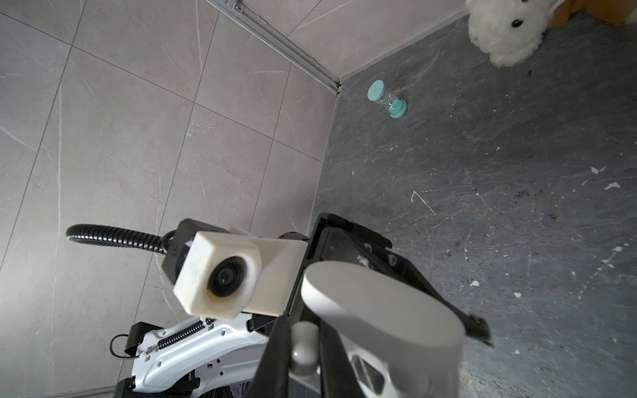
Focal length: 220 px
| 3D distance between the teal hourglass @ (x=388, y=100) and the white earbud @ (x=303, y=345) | 22.3 inches. |
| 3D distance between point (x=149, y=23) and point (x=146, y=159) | 12.8 inches. |
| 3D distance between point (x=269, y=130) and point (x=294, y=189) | 8.4 inches. |
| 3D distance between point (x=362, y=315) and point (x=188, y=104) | 28.0 inches. |
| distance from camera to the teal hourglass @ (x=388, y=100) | 21.0 inches. |
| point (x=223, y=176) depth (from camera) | 27.0 inches. |
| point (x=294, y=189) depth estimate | 32.3 inches. |
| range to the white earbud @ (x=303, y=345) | 3.1 inches. |
